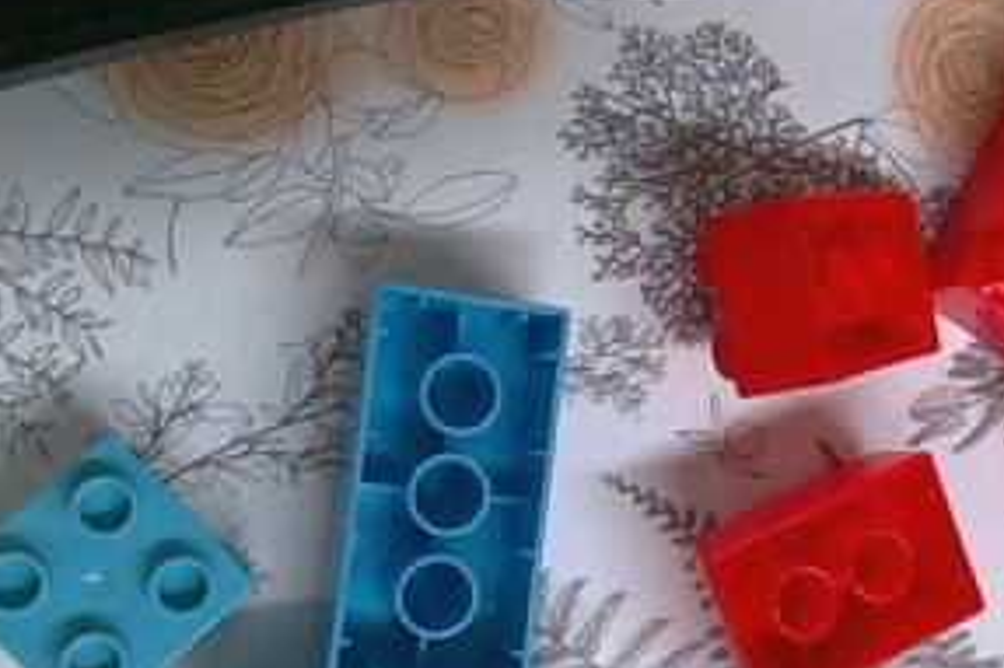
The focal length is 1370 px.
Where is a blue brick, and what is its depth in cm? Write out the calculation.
Location: (103, 575)
Edge pixels: (16, 660), (177, 505)
Apparent span = √((177 − 16)² + (660 − 505)²) = 223 px
Physical span ≈ 3.1 cm
Depth = focal length × physical span ÷ apparent span = 1370 × 3.1 ÷ 223 = 19.0 cm
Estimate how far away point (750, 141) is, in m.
0.260
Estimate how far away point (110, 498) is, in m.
0.200
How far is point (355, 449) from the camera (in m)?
0.209
